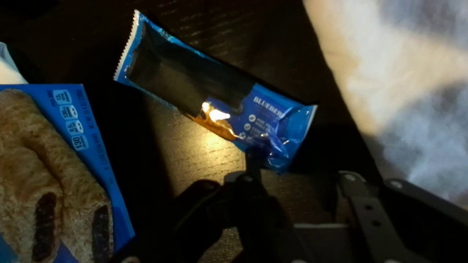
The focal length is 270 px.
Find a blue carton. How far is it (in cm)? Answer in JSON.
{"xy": [55, 172], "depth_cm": 17.0}
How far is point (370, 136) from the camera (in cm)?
15.3
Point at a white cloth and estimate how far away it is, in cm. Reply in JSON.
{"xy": [395, 80], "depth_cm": 14.3}
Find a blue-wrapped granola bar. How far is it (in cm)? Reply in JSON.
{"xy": [216, 91], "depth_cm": 16.3}
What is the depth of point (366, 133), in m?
0.154
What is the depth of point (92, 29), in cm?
20.0
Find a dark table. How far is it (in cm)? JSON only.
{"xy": [193, 157], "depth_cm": 19.9}
